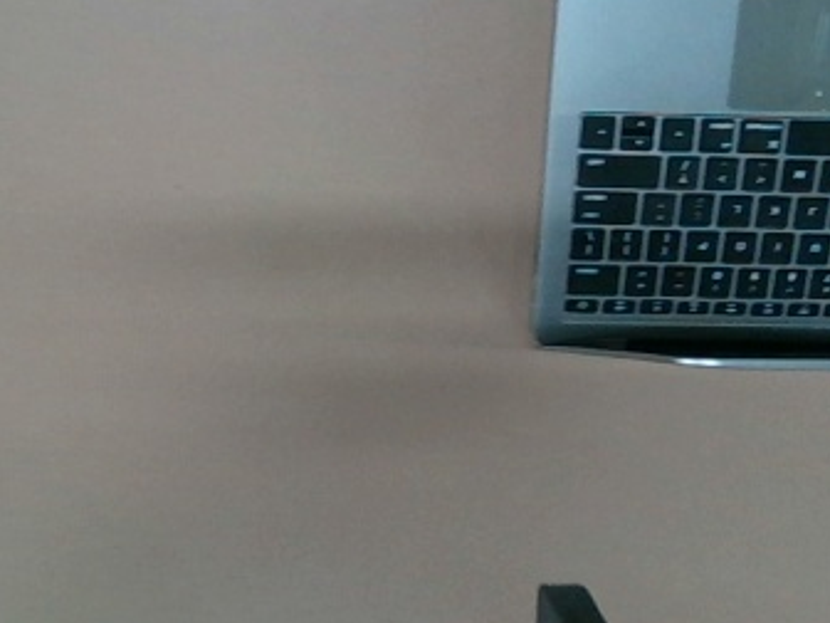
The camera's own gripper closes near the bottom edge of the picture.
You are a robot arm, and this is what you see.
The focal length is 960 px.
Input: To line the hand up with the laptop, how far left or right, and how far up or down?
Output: 251 mm right and 92 mm up
